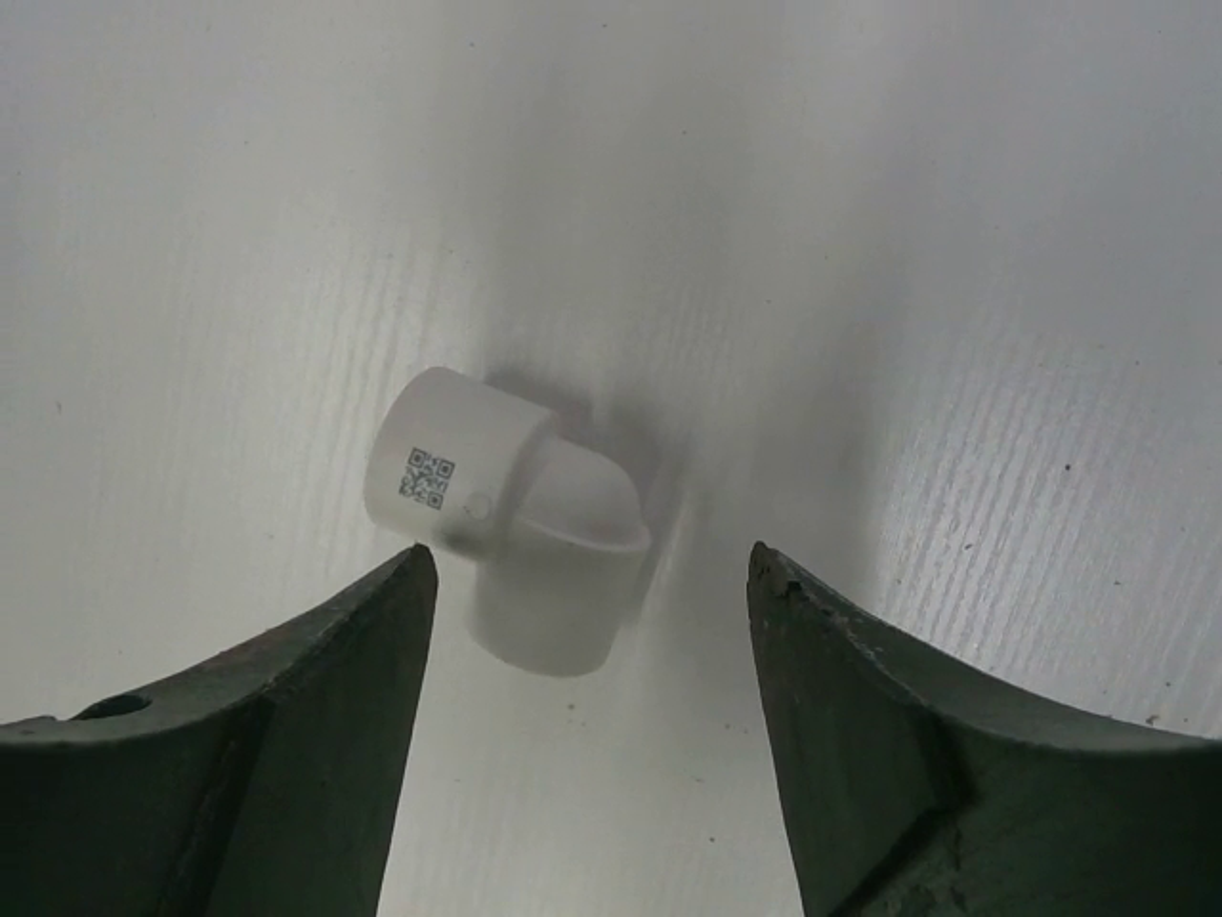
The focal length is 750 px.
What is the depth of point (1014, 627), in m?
0.158
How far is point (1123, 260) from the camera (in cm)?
14.4
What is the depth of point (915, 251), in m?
0.153
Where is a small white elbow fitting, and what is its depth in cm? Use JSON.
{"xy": [472, 476], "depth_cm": 14.5}
